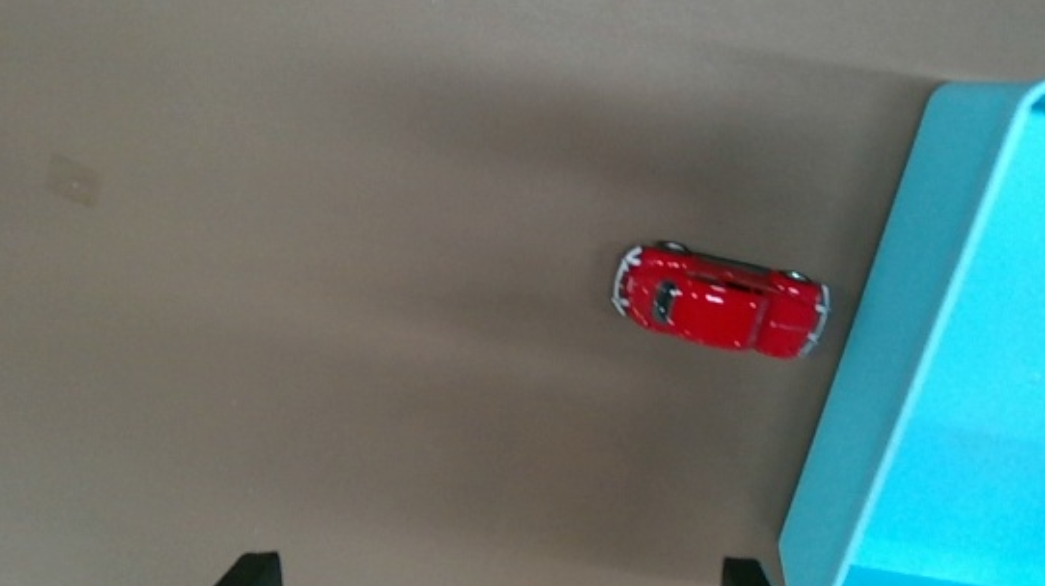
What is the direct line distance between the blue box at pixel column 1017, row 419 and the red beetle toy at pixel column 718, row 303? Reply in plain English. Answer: Best guess: 0.210 meters.
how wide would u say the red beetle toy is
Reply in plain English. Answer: About 0.047 meters, judging by the image.
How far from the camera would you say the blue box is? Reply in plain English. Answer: It's 0.440 meters away.
